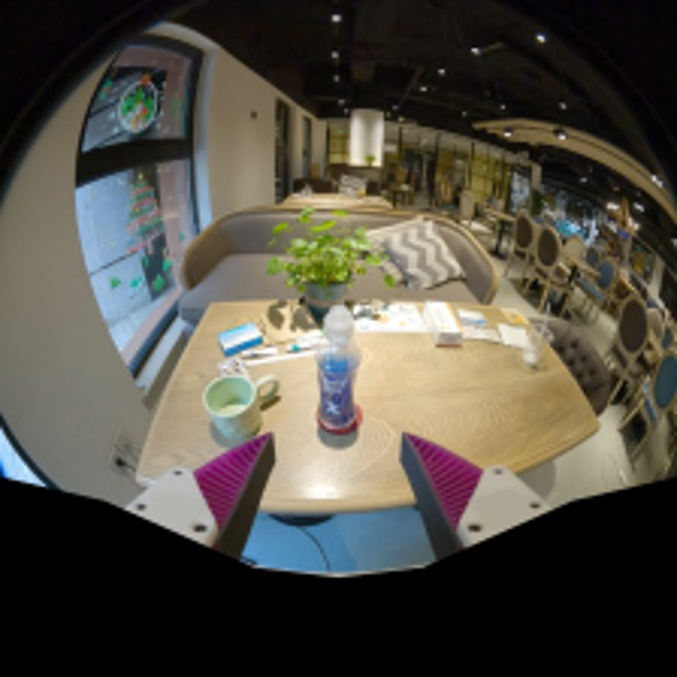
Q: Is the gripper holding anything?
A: No, the gripper's jaws are open and empty.
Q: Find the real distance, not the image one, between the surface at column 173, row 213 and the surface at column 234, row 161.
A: 89.9cm
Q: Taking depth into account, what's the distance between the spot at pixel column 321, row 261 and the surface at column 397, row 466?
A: 49.2cm
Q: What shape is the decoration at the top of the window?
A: The decoration at the top of the window is round.
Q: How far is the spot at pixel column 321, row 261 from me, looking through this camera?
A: 63.7cm
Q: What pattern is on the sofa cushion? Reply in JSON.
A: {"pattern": "zigzag"}
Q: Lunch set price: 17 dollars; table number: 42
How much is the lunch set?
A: 17 dollars
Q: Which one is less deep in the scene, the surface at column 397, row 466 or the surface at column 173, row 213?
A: the surface at column 397, row 466
